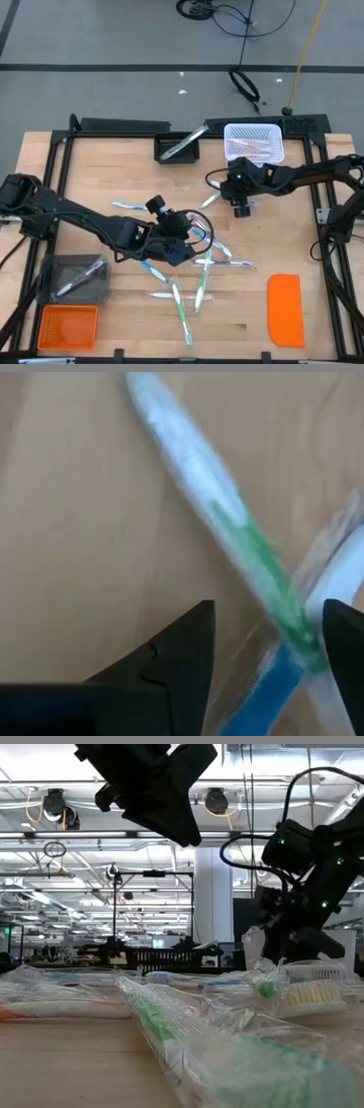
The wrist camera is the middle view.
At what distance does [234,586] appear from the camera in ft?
0.370

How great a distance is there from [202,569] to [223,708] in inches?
1.73

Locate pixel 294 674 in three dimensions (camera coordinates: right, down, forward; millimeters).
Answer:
(36, 38, 104)

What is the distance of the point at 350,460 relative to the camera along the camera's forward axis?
0.425 feet

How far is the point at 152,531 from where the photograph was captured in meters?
0.111

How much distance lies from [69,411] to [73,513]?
0.108ft

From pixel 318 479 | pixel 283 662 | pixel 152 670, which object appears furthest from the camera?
pixel 318 479

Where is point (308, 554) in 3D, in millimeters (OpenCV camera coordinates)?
(46, 0, 119)

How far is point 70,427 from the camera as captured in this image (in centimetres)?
11.2

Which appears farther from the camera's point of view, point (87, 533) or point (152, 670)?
point (87, 533)

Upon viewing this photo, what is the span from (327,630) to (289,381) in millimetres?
97

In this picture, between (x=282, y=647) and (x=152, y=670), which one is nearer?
(x=152, y=670)

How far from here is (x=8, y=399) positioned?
0.111m

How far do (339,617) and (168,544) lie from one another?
56 millimetres

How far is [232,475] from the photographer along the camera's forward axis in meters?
0.119

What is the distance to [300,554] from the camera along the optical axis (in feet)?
0.390

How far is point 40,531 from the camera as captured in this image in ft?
0.347

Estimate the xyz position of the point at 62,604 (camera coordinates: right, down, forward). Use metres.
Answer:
(-0.033, 0.014, 0.103)

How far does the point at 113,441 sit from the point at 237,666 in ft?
0.270

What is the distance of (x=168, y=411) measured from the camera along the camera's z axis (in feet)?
0.366

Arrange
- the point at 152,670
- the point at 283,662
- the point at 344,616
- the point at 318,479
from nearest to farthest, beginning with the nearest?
the point at 152,670
the point at 344,616
the point at 283,662
the point at 318,479

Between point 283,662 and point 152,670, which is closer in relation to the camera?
point 152,670

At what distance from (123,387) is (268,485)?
59mm
